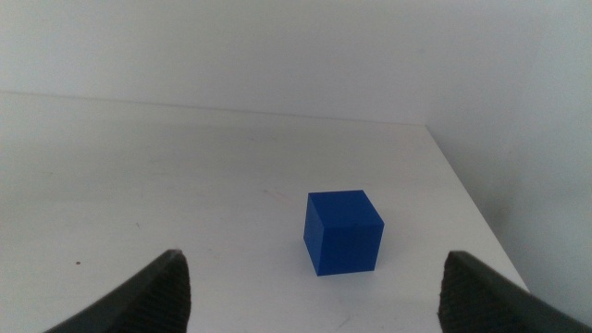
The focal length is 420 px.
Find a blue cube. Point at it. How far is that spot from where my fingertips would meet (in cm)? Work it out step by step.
Where the fingertips would meet: at (319, 277), depth ~ 11.9 cm
Blue cube: at (342, 230), depth ~ 32.8 cm
Ahead = object depth - fingertip depth = 32.8 - 11.9 = 20.9 cm
Right of the fingertips ~ 3.0 cm
Down from the fingertips ~ 2.0 cm
Total distance = sqrt(ahead**2 + right**2 + down**2) = sqrt(20.9**2 + 3.0**2 + 2.0**2) = 21.2 cm
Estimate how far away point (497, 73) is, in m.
0.620
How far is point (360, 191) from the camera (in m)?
0.372
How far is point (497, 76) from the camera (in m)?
0.621
